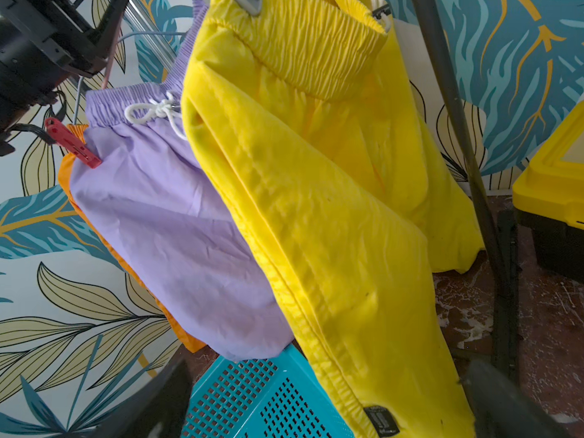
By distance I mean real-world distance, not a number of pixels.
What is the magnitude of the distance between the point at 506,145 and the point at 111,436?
0.623 metres

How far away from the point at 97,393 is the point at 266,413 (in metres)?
0.486

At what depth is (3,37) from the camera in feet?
0.892

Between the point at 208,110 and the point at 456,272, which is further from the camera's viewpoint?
the point at 456,272

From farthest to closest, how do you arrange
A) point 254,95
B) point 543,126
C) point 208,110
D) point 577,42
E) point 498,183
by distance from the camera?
1. point 498,183
2. point 543,126
3. point 577,42
4. point 254,95
5. point 208,110

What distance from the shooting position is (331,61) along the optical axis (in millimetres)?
174

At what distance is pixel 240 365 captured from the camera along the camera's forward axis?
51.5cm

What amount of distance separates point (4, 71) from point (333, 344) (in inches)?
13.76

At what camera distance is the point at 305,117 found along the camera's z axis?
0.181 meters

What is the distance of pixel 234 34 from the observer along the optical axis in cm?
14.0

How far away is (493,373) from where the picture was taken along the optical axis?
0.255 feet

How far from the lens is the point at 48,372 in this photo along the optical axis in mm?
680

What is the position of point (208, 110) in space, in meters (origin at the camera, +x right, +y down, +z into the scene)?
(-0.035, -0.044, 0.127)

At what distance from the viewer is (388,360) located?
0.559ft

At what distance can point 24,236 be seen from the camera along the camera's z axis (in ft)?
2.128

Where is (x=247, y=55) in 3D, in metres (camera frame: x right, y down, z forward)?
(-0.022, -0.078, 0.146)

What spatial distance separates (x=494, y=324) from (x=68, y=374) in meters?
0.865

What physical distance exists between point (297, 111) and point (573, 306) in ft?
1.418

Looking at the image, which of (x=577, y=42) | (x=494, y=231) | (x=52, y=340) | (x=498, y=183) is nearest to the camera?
(x=494, y=231)

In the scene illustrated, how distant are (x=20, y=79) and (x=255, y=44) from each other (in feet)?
0.868

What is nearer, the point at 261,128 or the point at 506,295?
the point at 261,128

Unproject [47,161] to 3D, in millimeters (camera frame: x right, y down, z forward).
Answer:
(-513, -116, 666)

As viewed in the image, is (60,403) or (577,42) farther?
(60,403)
